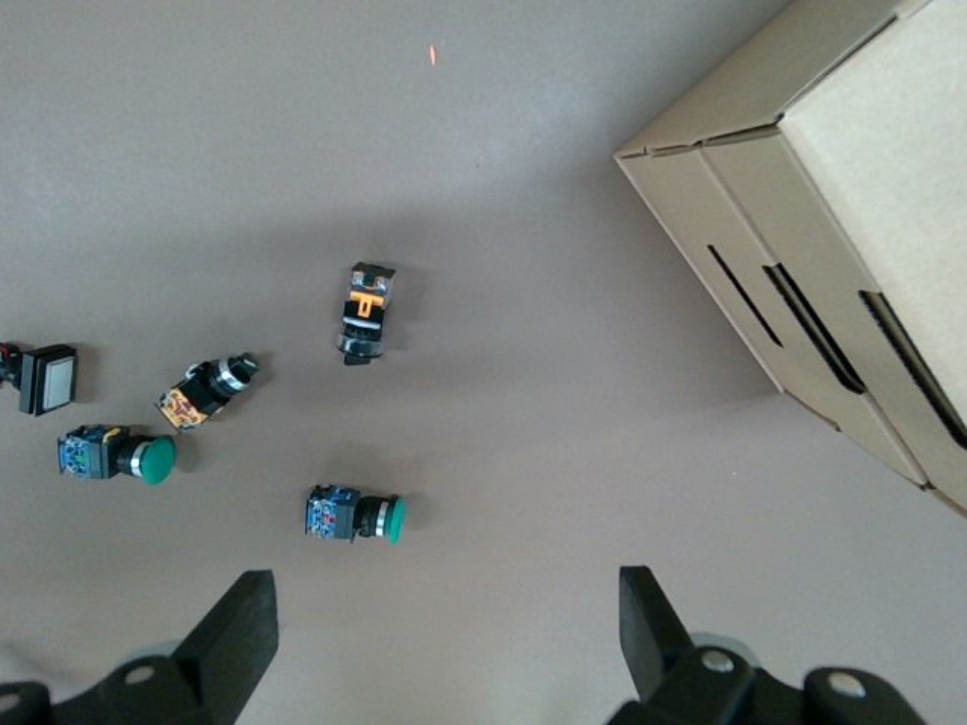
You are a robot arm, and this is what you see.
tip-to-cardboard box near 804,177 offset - 12.2 cm right / 12.0 cm up / 5.1 cm forward.
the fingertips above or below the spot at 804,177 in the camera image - Below.
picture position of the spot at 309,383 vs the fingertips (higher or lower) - Higher.
